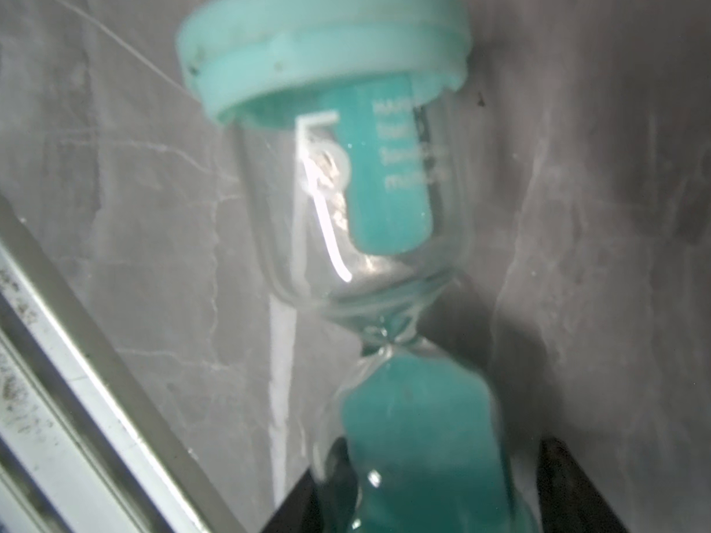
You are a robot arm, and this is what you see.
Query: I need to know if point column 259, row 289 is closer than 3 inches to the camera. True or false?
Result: false
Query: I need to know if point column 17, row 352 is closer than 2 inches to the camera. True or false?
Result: false
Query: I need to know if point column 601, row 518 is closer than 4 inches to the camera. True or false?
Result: true
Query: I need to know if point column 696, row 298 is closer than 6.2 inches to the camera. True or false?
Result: true
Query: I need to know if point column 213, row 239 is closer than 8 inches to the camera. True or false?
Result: true
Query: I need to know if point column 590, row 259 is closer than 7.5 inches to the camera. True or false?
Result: true
